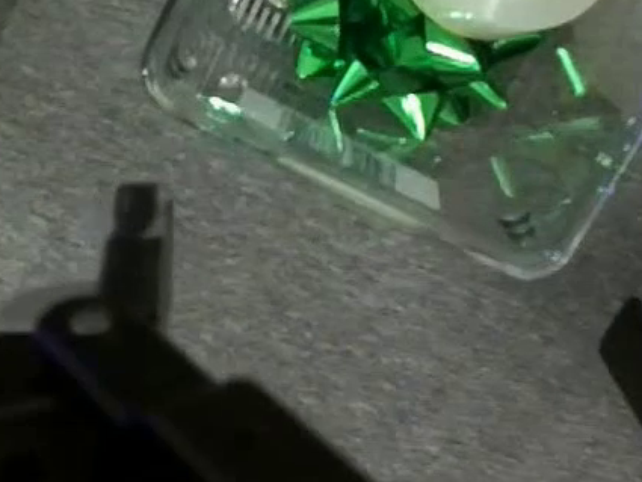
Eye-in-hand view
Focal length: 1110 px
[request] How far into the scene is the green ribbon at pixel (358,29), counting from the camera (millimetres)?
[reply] 285
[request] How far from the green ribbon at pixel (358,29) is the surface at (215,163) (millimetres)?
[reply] 64
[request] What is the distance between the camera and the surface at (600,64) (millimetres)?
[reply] 313
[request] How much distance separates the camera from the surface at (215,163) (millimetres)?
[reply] 322
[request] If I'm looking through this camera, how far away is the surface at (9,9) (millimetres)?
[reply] 303
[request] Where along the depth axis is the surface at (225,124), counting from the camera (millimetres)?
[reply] 318
